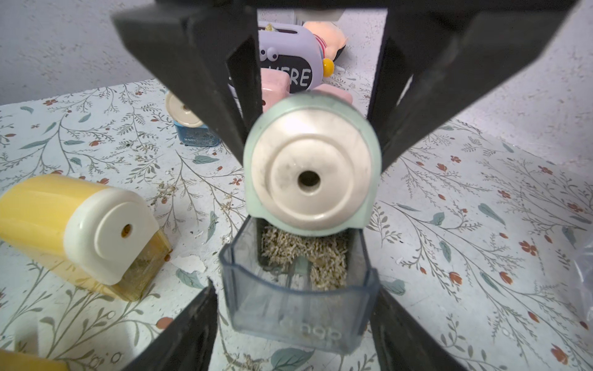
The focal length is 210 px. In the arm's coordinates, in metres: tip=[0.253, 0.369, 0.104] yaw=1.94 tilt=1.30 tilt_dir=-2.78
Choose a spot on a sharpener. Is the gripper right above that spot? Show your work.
Sharpener: pixel (309, 167)
Spot straight below the gripper: (288, 348)
Offset right in the image ~ 0.002 m
Offset up in the image ~ 0.024 m
Image right, in the arm's axes = (cos(yaw), sin(yaw)) = (cos(1.94), sin(1.94)) = (-0.361, 0.933)
Image up, in the arm's axes = (-sin(yaw), cos(yaw)) = (-0.933, -0.361)
Move = offset right * image right + offset up * image up = 0.002 * (-0.361, 0.933) + 0.024 * (-0.933, -0.361) = (-0.023, -0.007) m
New position = tip + move = (0.253, 0.369) + (-0.023, -0.007) = (0.230, 0.362) m
Length of the move = sqrt((-0.023)**2 + (-0.007)**2) = 0.024 m
Lined up (within 0.02 m)? 0.024 >= 0.02, so no
